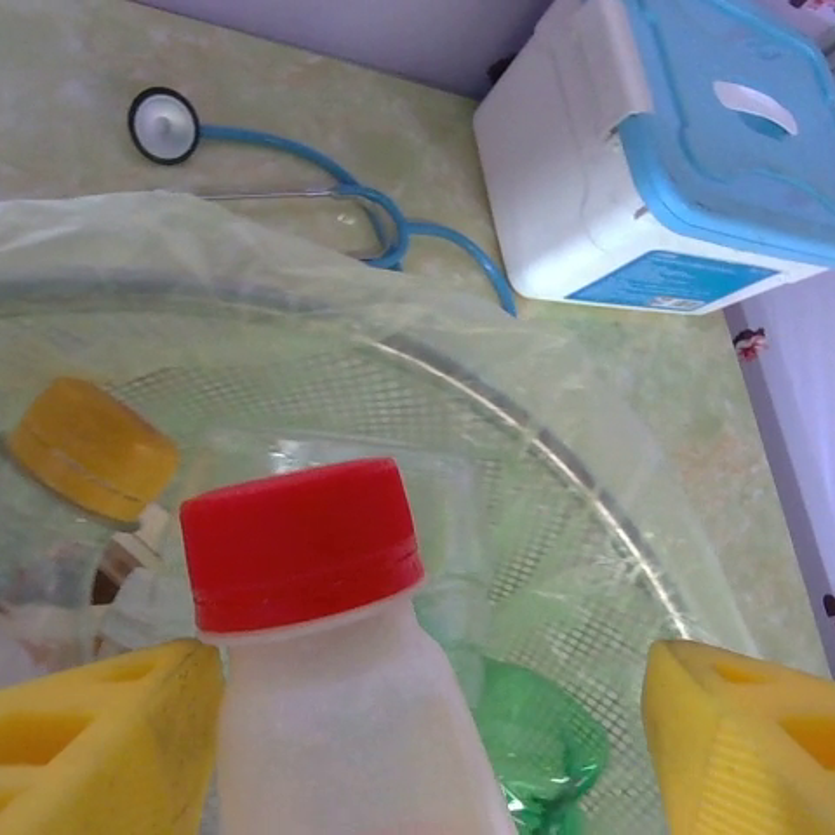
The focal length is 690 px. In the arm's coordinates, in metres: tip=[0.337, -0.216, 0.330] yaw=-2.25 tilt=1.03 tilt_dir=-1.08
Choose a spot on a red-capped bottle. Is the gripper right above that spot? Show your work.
Red-capped bottle: at (303, 547)
Spot straight below the gripper: (429, 630)
Error right in the image: about -0.021 m
Error up in the image: about 0.009 m
Image right, in the arm's axes = (cos(yaw), sin(yaw)) = (cos(-2.25), sin(-2.25)) = (-0.628, -0.778)
Image up, in the arm's axes = (-sin(yaw), cos(yaw)) = (0.778, -0.628)
Move = error right * image right + error up * image up = -0.021 * (-0.628, -0.778) + 0.009 * (0.778, -0.628) = (0.020, 0.011) m
New position = tip + move = (0.337, -0.216) + (0.020, 0.011) = (0.357, -0.205) m
Length of the move = sqrt(0.020^2 + 0.011^2) = 0.023 m
Lined up (within 0.02 m)? 0.023 >= 0.02, so no
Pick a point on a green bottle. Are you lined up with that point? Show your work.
Green bottle: at (538, 740)
Spot straight below the gripper: (429, 630)
Error right in the image: about 0.077 m
Error up in the image: about -0.017 m
Image right, in the arm's axes = (cos(yaw), sin(yaw)) = (cos(-2.25), sin(-2.25)) = (-0.628, -0.778)
Image up, in the arm's axes = (-sin(yaw), cos(yaw)) = (0.778, -0.628)
Move = error right * image right + error up * image up = 0.077 * (-0.628, -0.778) + (-0.017) * (0.778, -0.628) = (-0.062, -0.049) m
New position = tip + move = (0.337, -0.216) + (-0.062, -0.049) = (0.275, -0.265) m
Length of the move = sqrt((-0.062)^2 + (-0.049)^2) = 0.079 m
Lined up (within 0.02 m)? 0.079 >= 0.02, so no
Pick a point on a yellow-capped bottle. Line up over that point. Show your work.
Yellow-capped bottle: at (86, 453)
Spot straight below the gripper: (429, 630)
Error right in the image: about -0.044 m
Error up in the image: about 0.034 m
Image right, in the arm's axes = (cos(yaw), sin(yaw)) = (cos(-2.25), sin(-2.25)) = (-0.628, -0.778)
Image up, in the arm's axes = (-sin(yaw), cos(yaw)) = (0.778, -0.628)
Move = error right * image right + error up * image up = -0.044 * (-0.628, -0.778) + 0.034 * (0.778, -0.628) = (0.054, 0.013) m
New position = tip + move = (0.337, -0.216) + (0.054, 0.013) = (0.391, -0.203) m
Length of the move = sqrt(0.054^2 + 0.013^2) = 0.056 m
Already lined up (within 0.02 m)? 0.056 >= 0.02, so no
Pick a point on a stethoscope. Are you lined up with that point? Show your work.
Stethoscope: at (166, 127)
Spot straight below the gripper: (429, 630)
Error right in the image: about -0.023 m
Error up in the image: about 0.323 m
Image right, in the arm's axes = (cos(yaw), sin(yaw)) = (cos(-2.25), sin(-2.25)) = (-0.628, -0.778)
Image up, in the arm's axes = (-sin(yaw), cos(yaw)) = (0.778, -0.628)
Move = error right * image right + error up * image up = -0.023 * (-0.628, -0.778) + 0.323 * (0.778, -0.628) = (0.266, -0.185) m
New position = tip + move = (0.337, -0.216) + (0.266, -0.185) = (0.603, -0.401) m
Length of the move = sqrt(0.266^2 + (-0.185)^2) = 0.324 m
Lined up (within 0.02 m)? 0.324 >= 0.02, so no
